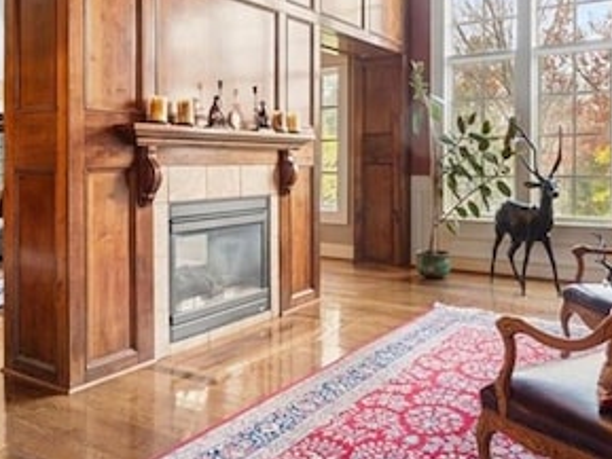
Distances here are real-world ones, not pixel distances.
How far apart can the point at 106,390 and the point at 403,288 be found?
9.67 feet

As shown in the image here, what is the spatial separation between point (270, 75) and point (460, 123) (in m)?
2.15

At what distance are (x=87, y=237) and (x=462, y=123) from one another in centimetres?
371

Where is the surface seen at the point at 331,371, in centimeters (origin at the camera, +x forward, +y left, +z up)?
(339, -15, -77)

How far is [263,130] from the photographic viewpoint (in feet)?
13.7

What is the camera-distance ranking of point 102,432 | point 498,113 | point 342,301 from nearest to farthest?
point 102,432
point 342,301
point 498,113

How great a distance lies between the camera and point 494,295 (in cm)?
513

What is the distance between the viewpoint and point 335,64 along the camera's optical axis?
7.15 meters

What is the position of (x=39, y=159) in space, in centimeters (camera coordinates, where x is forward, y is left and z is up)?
(318, 138, 38)

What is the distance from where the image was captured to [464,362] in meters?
3.46

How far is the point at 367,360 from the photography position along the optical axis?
11.6 feet

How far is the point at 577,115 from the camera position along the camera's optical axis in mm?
5478

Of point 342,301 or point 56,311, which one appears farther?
point 342,301

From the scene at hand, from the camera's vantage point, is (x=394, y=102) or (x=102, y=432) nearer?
(x=102, y=432)

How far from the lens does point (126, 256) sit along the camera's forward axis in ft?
11.3

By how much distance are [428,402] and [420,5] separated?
15.3 ft

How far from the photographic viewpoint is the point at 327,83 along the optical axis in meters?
7.42

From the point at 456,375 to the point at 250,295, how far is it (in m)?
1.66

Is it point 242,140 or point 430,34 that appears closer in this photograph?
point 242,140

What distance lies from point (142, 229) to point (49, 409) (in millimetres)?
1022

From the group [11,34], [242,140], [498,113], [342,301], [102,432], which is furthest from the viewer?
[498,113]

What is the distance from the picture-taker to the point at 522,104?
5.71 m

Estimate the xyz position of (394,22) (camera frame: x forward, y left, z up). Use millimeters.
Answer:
(6024, -945, 2198)
